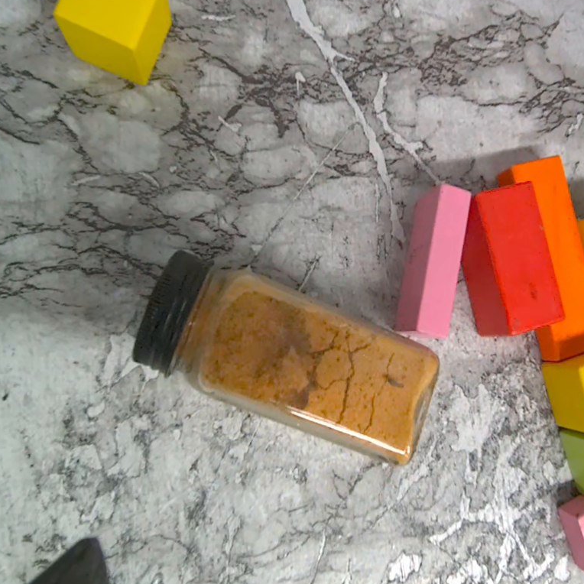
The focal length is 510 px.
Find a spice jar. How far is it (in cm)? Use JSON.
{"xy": [260, 345], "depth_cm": 17.3}
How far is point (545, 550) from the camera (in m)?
0.237
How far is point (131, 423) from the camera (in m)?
0.198
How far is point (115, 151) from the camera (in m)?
0.207
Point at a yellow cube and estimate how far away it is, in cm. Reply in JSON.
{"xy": [112, 13], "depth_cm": 18.4}
